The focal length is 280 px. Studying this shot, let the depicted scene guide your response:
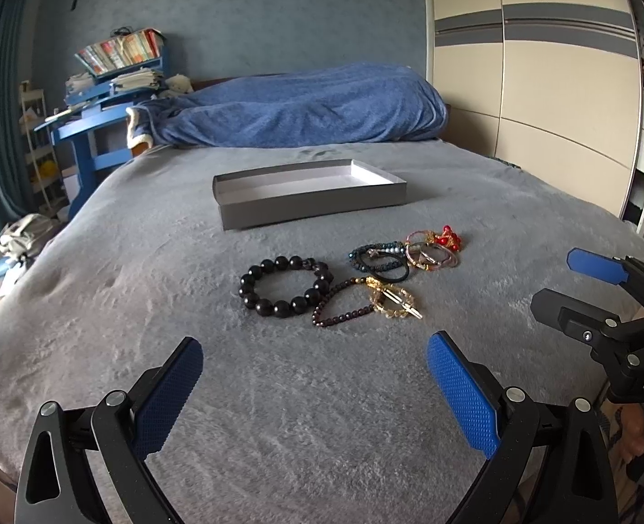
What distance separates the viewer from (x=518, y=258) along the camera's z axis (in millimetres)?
294

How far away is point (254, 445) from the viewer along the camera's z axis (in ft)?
0.420

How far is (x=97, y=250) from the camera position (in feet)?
1.017

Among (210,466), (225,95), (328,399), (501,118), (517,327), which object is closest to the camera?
(210,466)

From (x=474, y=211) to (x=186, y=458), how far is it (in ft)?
1.656

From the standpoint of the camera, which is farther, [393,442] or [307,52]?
[307,52]

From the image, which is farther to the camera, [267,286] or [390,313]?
[267,286]

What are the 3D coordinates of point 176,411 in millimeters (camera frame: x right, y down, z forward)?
(-50, 52, 77)

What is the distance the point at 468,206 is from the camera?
0.447 metres

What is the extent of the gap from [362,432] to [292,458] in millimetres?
42

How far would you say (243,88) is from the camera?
1130mm

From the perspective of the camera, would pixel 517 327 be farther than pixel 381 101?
No

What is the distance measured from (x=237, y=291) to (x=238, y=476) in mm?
169

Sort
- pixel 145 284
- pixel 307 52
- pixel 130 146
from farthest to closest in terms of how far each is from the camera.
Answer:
pixel 307 52
pixel 130 146
pixel 145 284

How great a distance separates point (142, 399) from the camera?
6.3cm

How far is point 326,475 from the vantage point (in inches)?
4.44

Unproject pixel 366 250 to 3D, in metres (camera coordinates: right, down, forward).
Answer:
(0.049, -0.013, 0.311)

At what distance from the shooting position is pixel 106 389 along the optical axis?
0.472 feet

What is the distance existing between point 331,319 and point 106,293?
243 millimetres

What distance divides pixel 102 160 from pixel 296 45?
1.538 metres

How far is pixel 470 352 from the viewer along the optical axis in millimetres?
181

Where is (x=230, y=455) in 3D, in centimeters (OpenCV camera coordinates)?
(-5.0, 10.7, 12.1)

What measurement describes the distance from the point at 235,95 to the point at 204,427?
1.386m
